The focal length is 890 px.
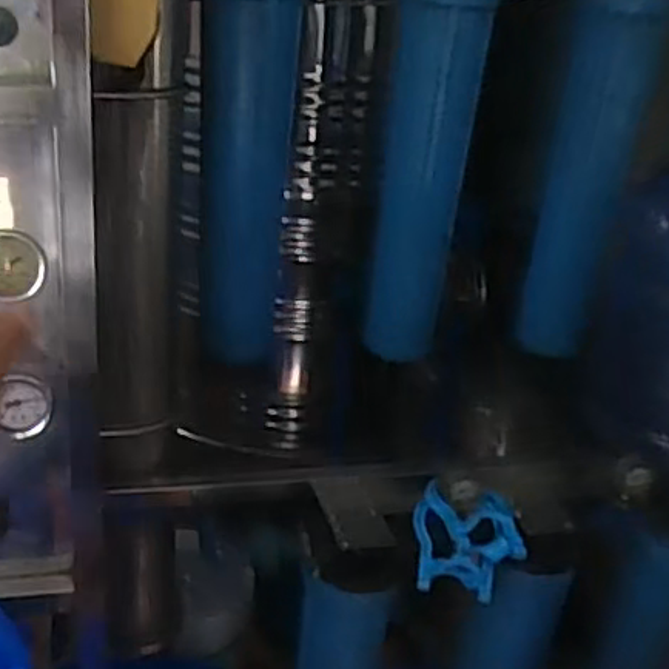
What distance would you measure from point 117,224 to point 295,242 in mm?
1311

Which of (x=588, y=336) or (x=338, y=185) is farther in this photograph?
(x=338, y=185)

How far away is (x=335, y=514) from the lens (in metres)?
1.177

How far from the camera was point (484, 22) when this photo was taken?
1.173 metres

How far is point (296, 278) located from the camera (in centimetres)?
236.5

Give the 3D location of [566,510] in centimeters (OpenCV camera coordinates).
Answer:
(32.6, 24.9, 126.5)

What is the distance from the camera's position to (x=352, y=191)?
2.263m

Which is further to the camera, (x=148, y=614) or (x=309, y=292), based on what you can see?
(x=309, y=292)

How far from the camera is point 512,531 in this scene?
45.70 inches

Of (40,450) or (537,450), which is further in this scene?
(537,450)

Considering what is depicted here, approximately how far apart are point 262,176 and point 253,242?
0.091 m

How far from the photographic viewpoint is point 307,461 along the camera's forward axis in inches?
96.79

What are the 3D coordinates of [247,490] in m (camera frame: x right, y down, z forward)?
(-0.119, 0.213, 1.201)

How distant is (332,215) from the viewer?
2.279m

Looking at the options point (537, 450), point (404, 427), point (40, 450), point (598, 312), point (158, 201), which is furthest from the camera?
point (404, 427)

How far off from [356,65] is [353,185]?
0.939 feet

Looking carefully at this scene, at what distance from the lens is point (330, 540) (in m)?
1.142

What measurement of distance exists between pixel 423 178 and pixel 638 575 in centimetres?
71.8

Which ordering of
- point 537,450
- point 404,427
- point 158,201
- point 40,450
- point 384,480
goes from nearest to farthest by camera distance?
point 40,450 < point 158,201 < point 384,480 < point 537,450 < point 404,427

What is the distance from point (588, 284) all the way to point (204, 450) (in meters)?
1.413

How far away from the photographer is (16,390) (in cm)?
87.3

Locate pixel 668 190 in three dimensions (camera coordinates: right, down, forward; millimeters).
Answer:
(476, -205, 1314)

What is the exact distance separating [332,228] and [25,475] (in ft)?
4.821
